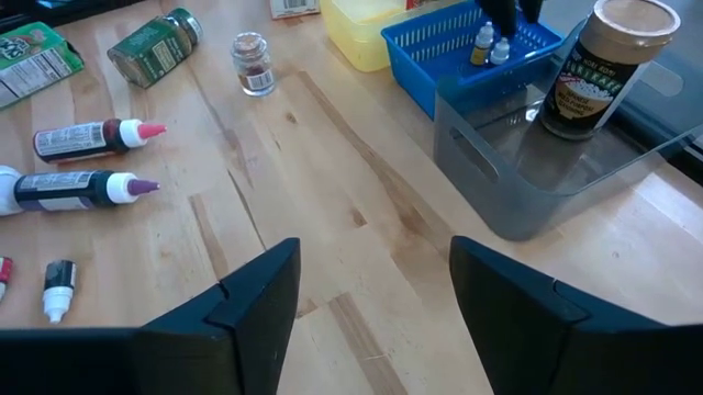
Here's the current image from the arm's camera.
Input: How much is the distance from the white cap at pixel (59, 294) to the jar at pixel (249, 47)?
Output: Approx. 27.8cm.
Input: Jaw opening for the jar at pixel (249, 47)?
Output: Approx. 3.9cm.
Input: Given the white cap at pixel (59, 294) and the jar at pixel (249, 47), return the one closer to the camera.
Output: The white cap.
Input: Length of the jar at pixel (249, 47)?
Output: Approx. 6.6cm.
